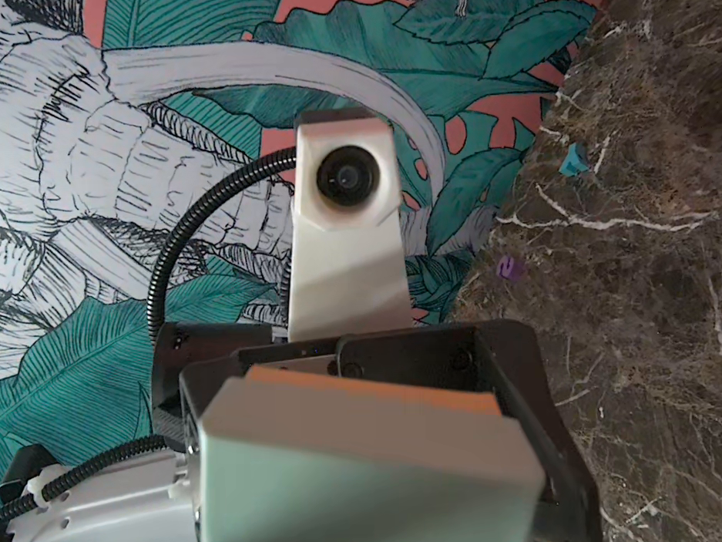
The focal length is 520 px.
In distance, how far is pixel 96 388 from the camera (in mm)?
686

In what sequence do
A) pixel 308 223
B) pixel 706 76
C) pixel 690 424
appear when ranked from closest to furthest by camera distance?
pixel 308 223 → pixel 690 424 → pixel 706 76

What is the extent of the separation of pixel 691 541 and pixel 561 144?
39.3cm

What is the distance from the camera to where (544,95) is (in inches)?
27.50

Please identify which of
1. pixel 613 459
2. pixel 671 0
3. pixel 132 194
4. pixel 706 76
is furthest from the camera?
pixel 132 194

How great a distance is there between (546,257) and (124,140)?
49.1 cm

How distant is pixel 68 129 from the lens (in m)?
0.570

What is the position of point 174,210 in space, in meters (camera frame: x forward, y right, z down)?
(0.631, -0.231, -0.068)

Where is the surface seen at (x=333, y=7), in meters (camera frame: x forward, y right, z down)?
(0.592, -0.033, -0.279)

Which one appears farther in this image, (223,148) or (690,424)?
(223,148)

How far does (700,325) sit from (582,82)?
1.030 ft

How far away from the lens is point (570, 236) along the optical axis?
55.0 centimetres

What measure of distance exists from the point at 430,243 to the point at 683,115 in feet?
1.107

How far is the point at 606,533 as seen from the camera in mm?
415

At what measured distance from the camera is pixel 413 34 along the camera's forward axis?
0.626 meters

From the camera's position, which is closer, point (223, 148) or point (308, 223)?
point (308, 223)

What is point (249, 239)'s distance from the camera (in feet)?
2.151

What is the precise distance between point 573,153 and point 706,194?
0.527 feet

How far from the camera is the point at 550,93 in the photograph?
0.702 metres

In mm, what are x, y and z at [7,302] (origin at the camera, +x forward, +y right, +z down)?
(620, -435, 36)

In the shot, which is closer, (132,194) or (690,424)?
(690,424)

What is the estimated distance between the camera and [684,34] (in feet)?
1.632
